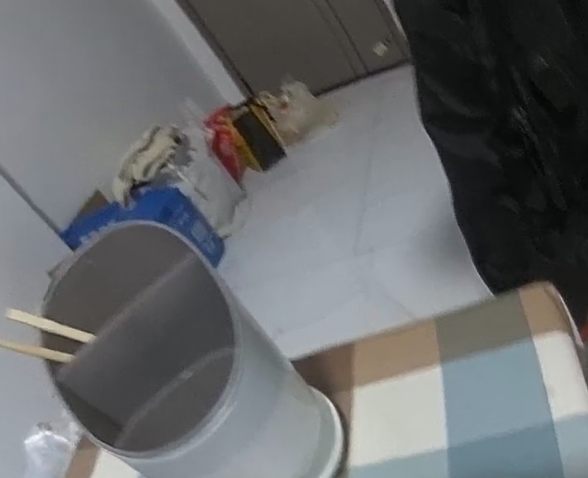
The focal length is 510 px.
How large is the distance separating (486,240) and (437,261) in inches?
26.71

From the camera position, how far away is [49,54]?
1.583 m

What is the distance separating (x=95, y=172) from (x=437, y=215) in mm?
1080

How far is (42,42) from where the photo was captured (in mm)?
1569

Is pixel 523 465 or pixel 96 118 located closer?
pixel 523 465

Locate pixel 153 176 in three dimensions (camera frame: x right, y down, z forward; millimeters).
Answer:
(-413, -202, 1490)

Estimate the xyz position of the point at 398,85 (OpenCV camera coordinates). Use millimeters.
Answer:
(442, -682, 2110)

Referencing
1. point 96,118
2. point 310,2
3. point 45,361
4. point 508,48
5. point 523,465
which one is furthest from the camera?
point 310,2

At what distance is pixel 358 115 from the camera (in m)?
2.019

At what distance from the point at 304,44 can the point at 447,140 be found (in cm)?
221.1

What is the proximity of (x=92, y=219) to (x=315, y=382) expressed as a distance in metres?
1.158

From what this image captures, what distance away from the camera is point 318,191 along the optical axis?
163.0 centimetres

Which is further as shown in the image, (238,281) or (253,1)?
(253,1)

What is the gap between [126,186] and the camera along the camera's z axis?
1.493 metres

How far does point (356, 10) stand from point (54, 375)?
2330 millimetres

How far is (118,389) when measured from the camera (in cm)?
27.0

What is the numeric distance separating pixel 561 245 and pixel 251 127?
5.511 feet

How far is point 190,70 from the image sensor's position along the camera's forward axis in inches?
93.36

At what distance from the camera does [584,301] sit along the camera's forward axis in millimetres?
381

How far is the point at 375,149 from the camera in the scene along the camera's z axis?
1683mm

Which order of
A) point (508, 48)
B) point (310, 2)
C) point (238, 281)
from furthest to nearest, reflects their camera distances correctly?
point (310, 2), point (238, 281), point (508, 48)

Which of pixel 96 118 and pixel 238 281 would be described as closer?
pixel 238 281

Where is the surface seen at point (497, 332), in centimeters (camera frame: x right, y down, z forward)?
(13.3, 5.4, 31.0)
